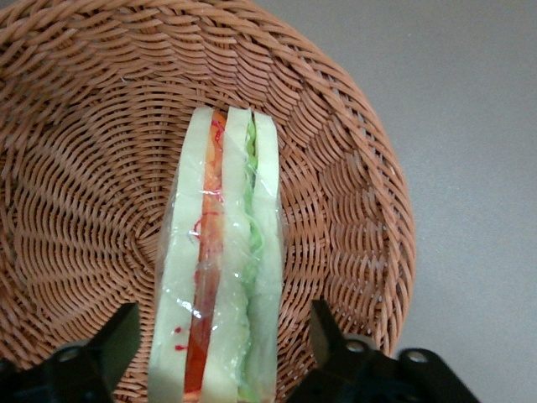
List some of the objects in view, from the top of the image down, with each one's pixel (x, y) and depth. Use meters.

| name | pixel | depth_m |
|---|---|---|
| brown wicker basket | [98, 98] | 0.203 |
| wrapped sandwich | [218, 293] | 0.124 |

